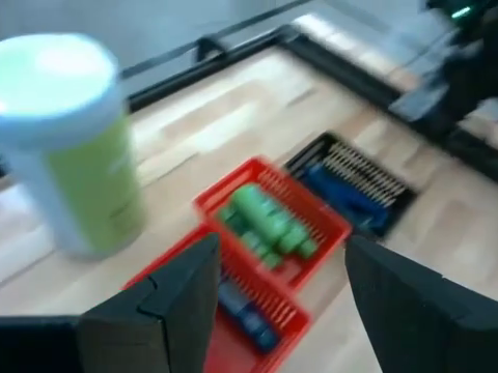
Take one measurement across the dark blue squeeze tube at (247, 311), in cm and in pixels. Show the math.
True span ≈ 2.6 cm
Opposite edges: (236, 323), (255, 305)
Span in pixels = √((255 − 236)² + (323 − 305)²) = 26 px
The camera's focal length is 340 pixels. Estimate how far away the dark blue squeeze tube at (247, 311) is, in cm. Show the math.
Depth = focal length × true span ÷ span in pixels = 340 × 2.6 ÷ 26 = 34.0 cm
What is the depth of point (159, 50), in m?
2.06
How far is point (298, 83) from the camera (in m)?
0.64
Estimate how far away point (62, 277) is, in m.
0.37
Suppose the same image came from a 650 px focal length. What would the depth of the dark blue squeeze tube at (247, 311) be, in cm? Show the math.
Depth = focal length × true span ÷ span in pixels = 650 × 2.6 ÷ 26 = 65.0 cm
